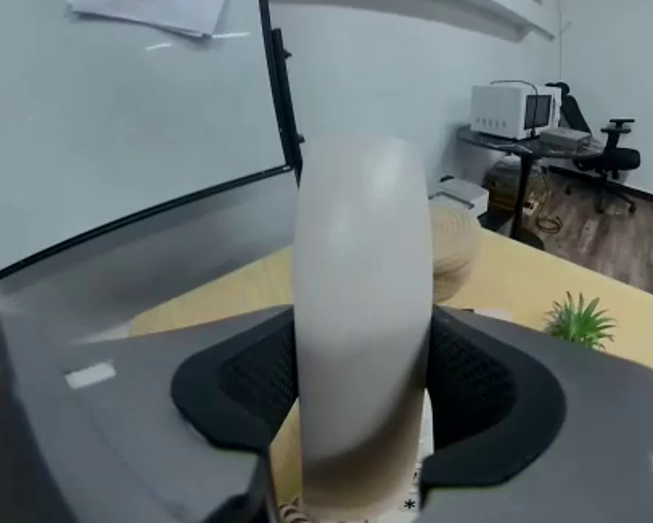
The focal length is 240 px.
Which one is more distant from the lens: the point at column 362, row 306 or pixel column 230, row 293?
Pixel column 230, row 293.

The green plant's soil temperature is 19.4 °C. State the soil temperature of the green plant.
The green plant's soil temperature is 19.4 °C.

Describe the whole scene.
A gripper with two black fingers holds a smooth, pale, rounded object upright above a light wooden table. A whiteboard stands on the left and a small green plant is on the right. In the background, a white appliance sits on a dark table near a black office chair, against white walls.

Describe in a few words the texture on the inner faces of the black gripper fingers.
A fine, grid-like texture

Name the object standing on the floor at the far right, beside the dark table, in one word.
Chair

If you stretched a string from pixel column 467, row 76 straight to the point at column 362, row 306, how long would it be?
1598 mm.

